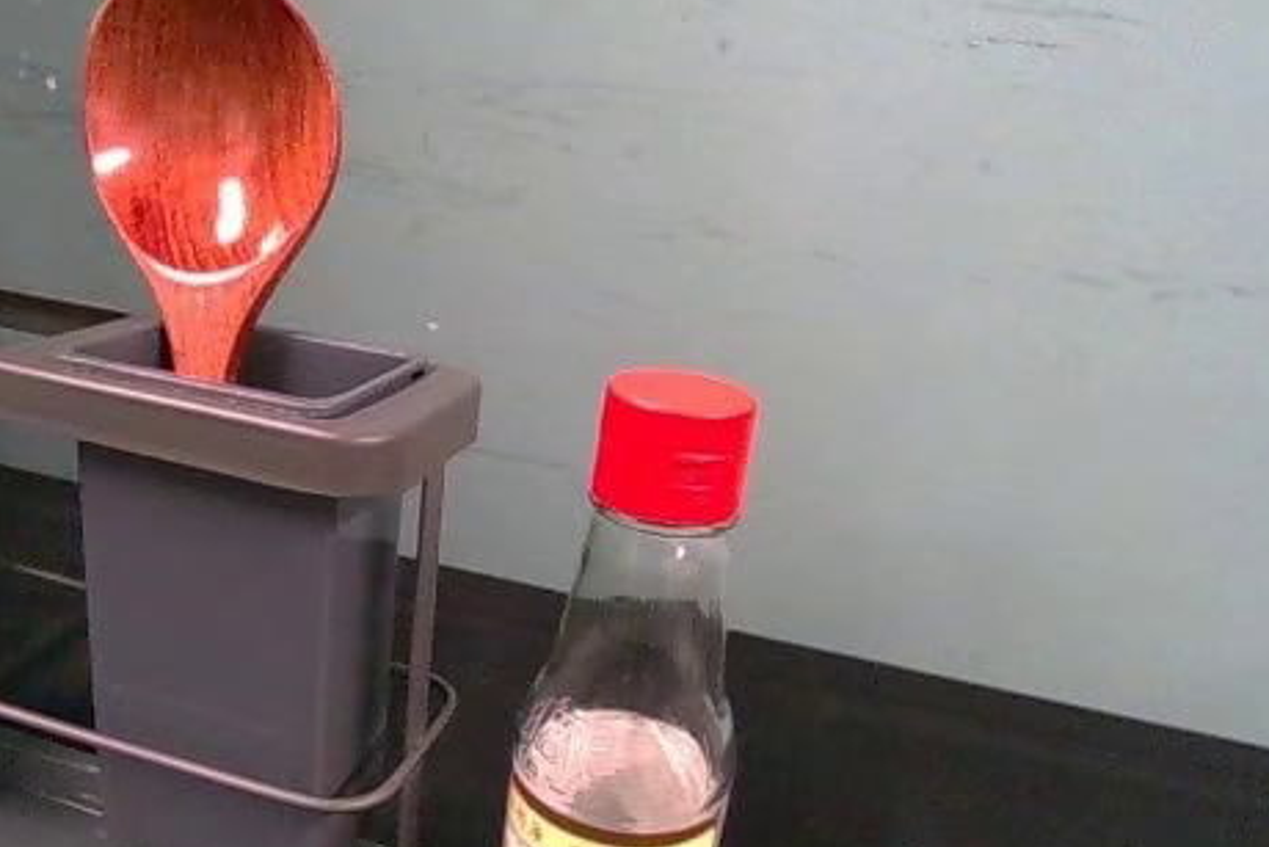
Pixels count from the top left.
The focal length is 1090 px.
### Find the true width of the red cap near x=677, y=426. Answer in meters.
0.03 m

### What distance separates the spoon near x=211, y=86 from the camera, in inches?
9 in

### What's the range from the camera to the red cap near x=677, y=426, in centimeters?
19 cm

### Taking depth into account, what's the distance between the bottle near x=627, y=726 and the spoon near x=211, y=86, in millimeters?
165 mm

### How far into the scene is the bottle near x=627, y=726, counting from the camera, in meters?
0.21 m

